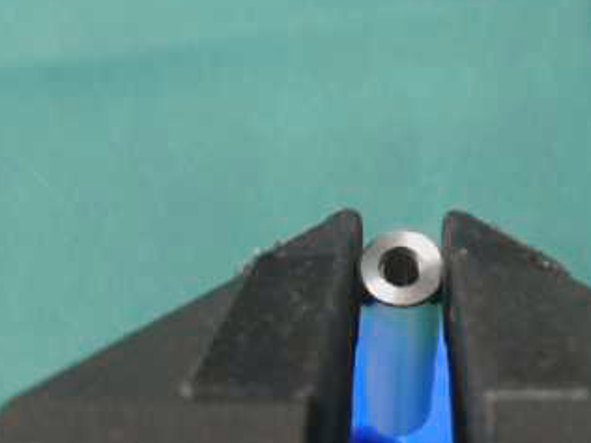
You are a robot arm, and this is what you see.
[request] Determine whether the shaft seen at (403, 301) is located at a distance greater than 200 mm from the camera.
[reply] no
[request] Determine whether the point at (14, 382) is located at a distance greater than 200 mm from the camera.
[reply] yes
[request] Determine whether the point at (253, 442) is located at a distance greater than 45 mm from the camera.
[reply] yes
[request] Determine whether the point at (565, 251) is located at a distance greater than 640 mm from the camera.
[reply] no
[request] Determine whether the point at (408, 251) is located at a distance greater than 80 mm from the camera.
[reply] yes
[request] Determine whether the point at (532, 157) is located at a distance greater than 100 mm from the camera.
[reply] yes
